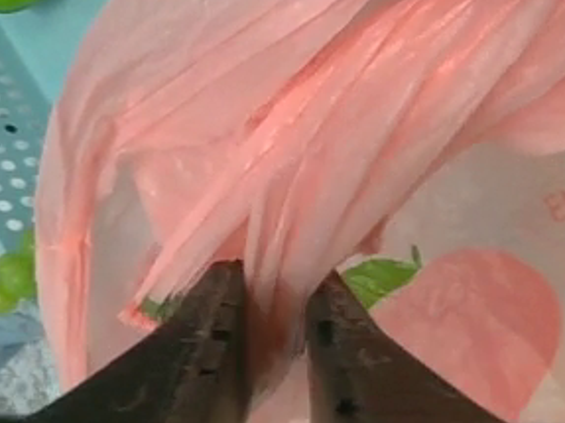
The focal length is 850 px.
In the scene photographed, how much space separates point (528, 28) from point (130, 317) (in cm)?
9.0

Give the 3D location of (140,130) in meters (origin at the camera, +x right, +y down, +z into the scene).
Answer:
(-0.024, -0.014, 0.141)

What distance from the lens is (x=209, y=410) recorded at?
93mm

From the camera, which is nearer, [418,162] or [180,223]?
[418,162]

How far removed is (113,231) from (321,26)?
0.060 m

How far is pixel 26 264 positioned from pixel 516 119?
1.130 feet

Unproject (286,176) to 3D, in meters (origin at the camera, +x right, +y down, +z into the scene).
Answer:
(0.001, -0.005, 0.126)

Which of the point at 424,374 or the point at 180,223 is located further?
the point at 180,223

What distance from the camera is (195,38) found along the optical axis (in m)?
0.128

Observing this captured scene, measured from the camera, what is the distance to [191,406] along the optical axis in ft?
0.278

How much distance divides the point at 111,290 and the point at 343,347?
7.0 centimetres

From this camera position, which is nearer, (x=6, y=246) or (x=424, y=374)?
(x=424, y=374)

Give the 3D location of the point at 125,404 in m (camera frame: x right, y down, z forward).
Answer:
(-0.015, 0.019, 0.083)

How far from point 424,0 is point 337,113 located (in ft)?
0.065

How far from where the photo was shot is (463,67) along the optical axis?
0.114 meters

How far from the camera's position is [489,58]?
113mm

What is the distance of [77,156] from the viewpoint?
0.149 m

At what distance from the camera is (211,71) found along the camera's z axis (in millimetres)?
128

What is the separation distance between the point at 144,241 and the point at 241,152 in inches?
1.36

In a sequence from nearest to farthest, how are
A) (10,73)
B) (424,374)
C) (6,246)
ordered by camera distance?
(424,374)
(6,246)
(10,73)

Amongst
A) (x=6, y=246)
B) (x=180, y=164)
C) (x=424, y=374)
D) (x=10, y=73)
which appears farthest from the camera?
(x=10, y=73)

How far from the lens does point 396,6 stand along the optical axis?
0.378 ft

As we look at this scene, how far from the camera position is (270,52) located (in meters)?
0.122
